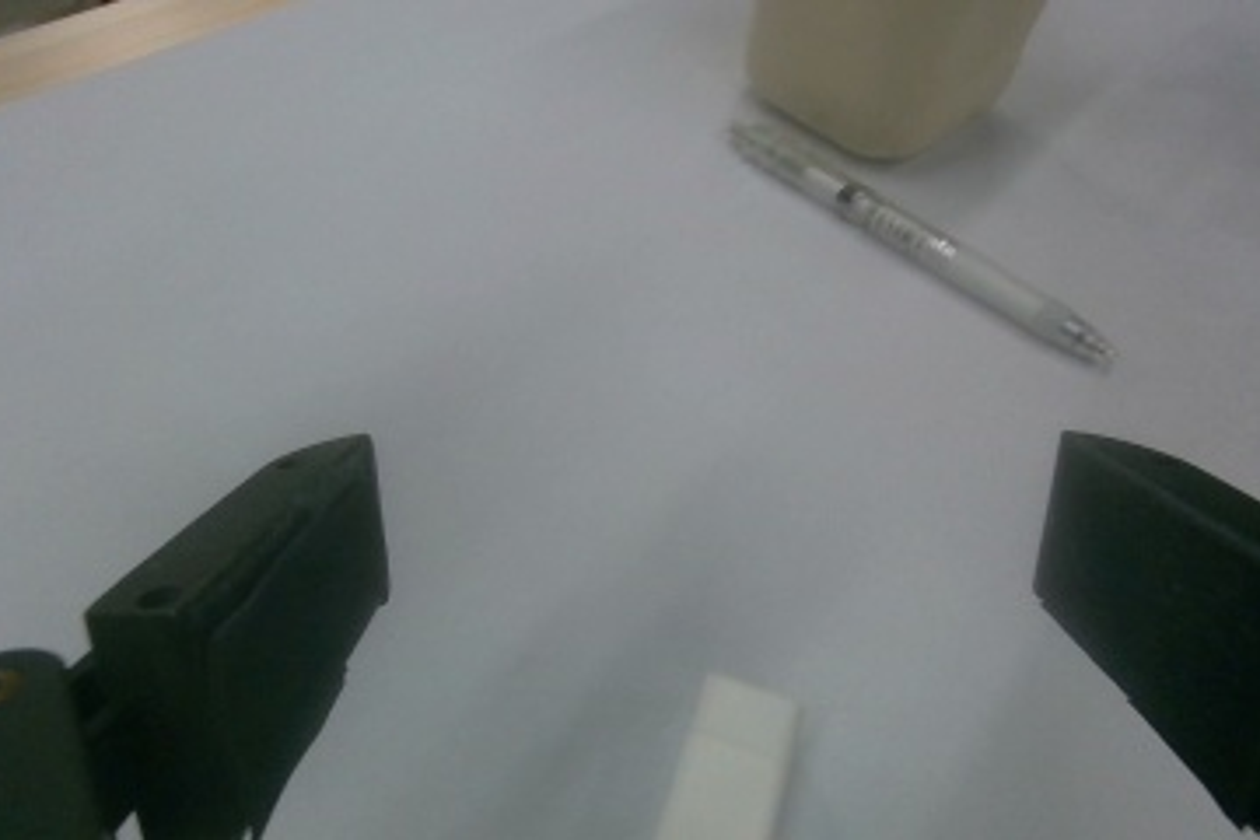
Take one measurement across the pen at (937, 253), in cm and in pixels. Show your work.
Real size ≈ 14.6 cm
Edges: (732, 128), (1112, 359)
Apparent size = √((1112 - 732)² + (359 - 128)²) = 445 px
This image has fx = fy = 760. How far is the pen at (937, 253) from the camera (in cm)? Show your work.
Distance from the camera = focal length · real size / apparent size = 760 · 14.6 / 445 = 24.9 cm
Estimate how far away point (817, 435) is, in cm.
20.5
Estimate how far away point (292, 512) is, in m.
0.075
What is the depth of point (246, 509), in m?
0.076
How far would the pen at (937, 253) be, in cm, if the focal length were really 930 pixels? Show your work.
Distance from the camera = focal length · real size / apparent size = 930 · 14.6 / 445 = 30.5 cm
